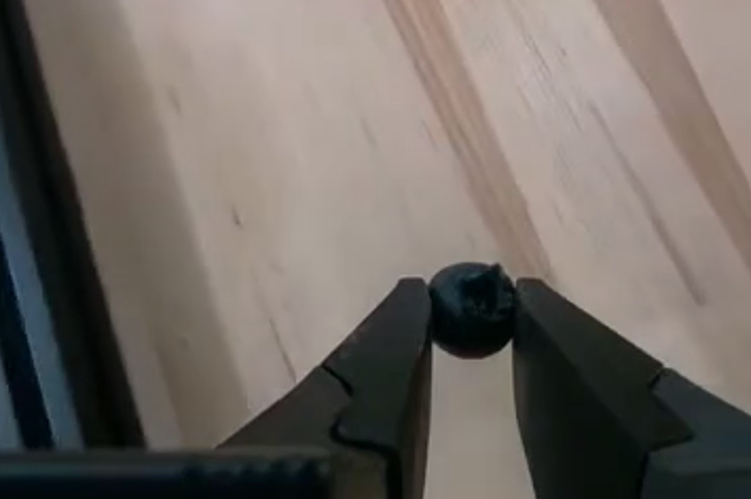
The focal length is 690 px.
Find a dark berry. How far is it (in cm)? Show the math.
Pixel: (472, 307)
Edge pixels: (474, 263), (474, 358)
Size in the image = 358 − 263 = 95 px
Actual size ≈ 1.4 cm
Depth = focal length × actual size / size in the image = 690 × 1.4 / 95 = 10.2 cm
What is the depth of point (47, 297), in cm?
14.2
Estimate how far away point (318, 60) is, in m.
0.156
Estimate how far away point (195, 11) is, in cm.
16.3
